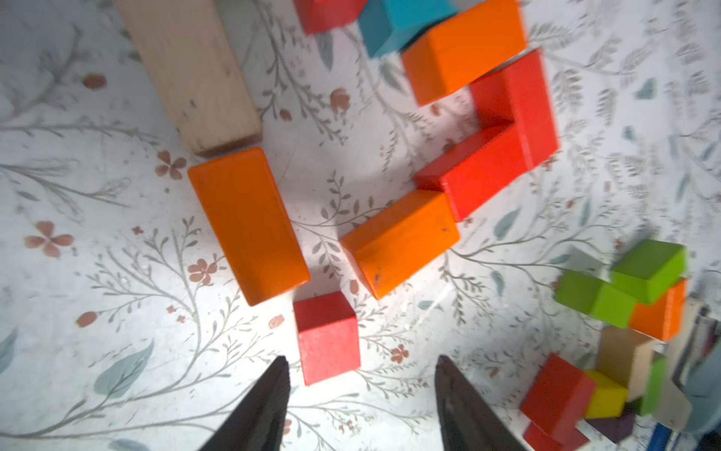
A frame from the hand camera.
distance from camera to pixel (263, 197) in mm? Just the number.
105

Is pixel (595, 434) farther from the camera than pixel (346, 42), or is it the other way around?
pixel (595, 434)

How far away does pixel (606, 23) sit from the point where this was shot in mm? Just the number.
197

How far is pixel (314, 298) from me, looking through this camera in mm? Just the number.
147

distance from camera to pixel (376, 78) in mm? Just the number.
142

